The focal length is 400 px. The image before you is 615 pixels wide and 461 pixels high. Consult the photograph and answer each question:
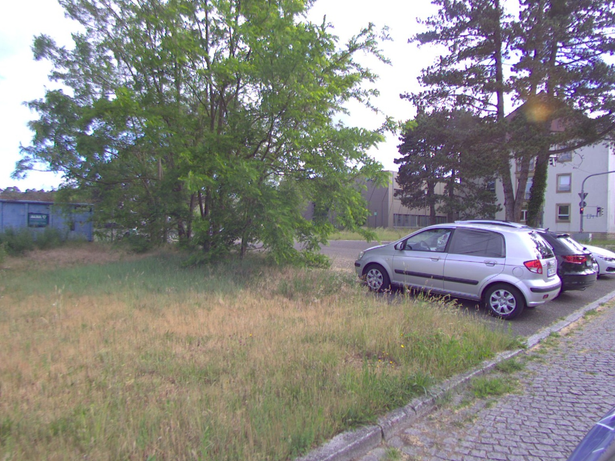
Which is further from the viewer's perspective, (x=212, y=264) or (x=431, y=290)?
(x=212, y=264)

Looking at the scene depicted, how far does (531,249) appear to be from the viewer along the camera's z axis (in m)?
6.59

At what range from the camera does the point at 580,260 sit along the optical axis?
840cm

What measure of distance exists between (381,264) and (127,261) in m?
5.84

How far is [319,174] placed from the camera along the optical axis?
924 cm

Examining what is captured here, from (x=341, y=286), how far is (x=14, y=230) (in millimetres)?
10333

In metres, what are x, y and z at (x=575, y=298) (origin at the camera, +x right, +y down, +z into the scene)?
(5.65, 1.39, 8.75)

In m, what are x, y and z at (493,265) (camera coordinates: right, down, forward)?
(3.09, 0.56, 6.83)

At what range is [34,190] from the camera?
15.0 m

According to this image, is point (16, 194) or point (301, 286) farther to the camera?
point (16, 194)

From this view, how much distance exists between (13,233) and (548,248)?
1381 centimetres

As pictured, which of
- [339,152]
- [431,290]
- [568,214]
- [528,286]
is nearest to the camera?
[528,286]

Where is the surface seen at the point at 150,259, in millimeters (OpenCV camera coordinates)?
(-3719, 650, 9272)

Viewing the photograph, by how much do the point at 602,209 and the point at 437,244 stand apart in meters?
38.7

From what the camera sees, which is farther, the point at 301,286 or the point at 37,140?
the point at 37,140

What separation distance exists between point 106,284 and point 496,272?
6920 mm

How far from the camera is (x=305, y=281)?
7728mm

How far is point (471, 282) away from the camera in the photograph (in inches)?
277

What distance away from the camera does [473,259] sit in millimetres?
7030

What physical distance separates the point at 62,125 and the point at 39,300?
6.29 meters

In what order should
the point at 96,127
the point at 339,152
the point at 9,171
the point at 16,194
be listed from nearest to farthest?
1. the point at 339,152
2. the point at 96,127
3. the point at 9,171
4. the point at 16,194

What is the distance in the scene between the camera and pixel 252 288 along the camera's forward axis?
7.58m

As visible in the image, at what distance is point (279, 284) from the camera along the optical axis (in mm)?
7734
